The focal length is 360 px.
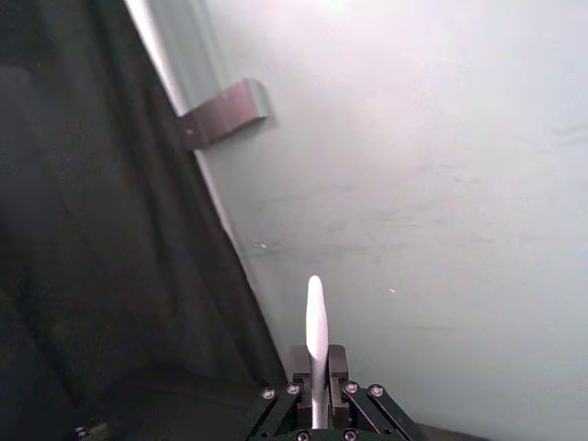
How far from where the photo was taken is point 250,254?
100.5 cm

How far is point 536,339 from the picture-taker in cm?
64.5

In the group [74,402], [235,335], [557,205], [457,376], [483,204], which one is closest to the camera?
[557,205]

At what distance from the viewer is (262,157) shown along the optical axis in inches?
33.92

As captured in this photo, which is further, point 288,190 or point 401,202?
point 288,190

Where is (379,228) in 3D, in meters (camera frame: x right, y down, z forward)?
(0.178, 0.015, 0.747)

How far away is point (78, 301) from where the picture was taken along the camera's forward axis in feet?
2.769

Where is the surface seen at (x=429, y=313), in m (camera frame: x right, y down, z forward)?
(0.282, 0.192, 0.748)

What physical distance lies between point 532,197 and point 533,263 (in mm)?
115

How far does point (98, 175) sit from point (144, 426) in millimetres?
565

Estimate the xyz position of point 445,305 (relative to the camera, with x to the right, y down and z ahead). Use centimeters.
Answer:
(30.4, 16.9, 72.3)

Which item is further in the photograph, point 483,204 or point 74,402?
point 74,402

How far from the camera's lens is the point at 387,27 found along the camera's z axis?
24.01 inches

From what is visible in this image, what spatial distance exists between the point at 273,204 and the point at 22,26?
675 mm

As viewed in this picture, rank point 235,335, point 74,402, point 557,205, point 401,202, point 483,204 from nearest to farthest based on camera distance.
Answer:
point 557,205, point 483,204, point 401,202, point 74,402, point 235,335

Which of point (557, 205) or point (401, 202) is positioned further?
point (401, 202)

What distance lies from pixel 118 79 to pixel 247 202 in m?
0.438

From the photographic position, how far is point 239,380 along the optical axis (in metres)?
1.029

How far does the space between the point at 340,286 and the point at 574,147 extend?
0.520 m

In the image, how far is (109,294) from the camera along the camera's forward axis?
886 mm

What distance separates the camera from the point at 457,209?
0.647 m

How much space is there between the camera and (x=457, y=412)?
789 millimetres

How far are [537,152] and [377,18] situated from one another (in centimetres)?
34.1
